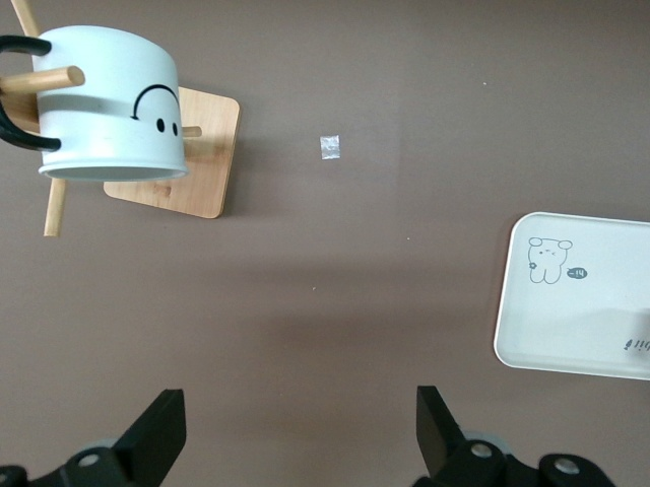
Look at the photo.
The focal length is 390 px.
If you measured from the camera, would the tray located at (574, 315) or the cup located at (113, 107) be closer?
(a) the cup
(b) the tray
(a)

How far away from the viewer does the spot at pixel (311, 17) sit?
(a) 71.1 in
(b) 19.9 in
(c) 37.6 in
(b)

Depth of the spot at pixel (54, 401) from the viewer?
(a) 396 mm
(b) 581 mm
(b)

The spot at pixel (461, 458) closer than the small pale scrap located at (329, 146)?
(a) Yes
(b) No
(a)

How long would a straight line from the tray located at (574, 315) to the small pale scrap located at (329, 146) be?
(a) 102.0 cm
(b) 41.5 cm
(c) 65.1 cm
(b)

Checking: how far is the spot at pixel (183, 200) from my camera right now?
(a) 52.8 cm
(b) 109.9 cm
(a)

